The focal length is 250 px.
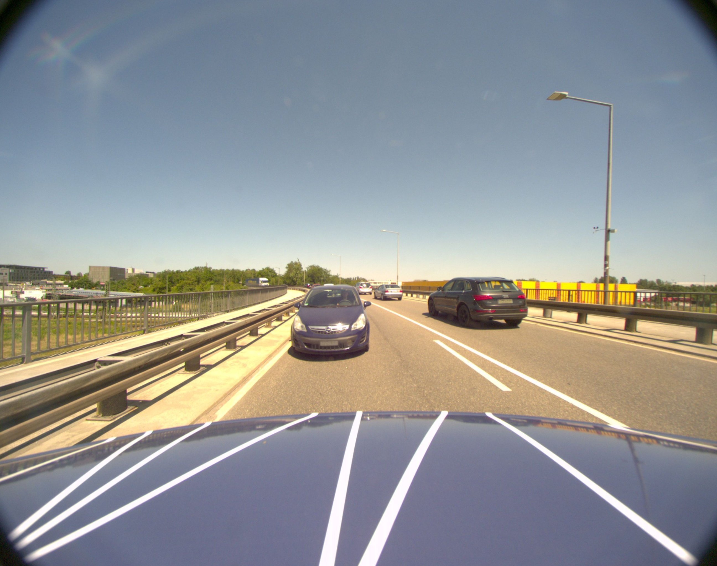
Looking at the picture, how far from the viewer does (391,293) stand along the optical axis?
19.8 m

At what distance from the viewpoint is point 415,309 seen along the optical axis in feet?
48.3

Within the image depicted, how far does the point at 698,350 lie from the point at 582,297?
5981mm

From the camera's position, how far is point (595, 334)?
705 centimetres

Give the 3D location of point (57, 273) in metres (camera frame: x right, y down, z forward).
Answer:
(-74.81, -2.97, 62.26)

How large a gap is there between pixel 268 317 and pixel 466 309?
5949 mm

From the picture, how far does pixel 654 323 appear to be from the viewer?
5870mm

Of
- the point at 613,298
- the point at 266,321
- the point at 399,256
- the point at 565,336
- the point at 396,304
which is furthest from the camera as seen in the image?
the point at 399,256

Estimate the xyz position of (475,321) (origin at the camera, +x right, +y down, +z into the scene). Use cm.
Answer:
(345, 106, 749)

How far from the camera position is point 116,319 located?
5.59 meters

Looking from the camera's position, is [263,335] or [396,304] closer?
[263,335]

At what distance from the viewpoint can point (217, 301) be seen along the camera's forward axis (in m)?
10.1

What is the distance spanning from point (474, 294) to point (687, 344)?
15.2 feet

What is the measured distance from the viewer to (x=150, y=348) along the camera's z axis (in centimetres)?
576

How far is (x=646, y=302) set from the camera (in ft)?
27.8

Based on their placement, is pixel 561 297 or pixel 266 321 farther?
pixel 561 297

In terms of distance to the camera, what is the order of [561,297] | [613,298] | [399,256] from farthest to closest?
[399,256], [561,297], [613,298]

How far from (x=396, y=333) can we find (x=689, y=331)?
6.38 meters

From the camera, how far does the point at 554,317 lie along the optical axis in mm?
10528

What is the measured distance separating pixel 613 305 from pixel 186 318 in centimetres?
1518

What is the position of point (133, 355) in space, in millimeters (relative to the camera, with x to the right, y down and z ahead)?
(-4700, 1442, 5218)

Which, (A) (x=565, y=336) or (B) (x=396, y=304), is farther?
(B) (x=396, y=304)

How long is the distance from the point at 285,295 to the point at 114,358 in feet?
73.3
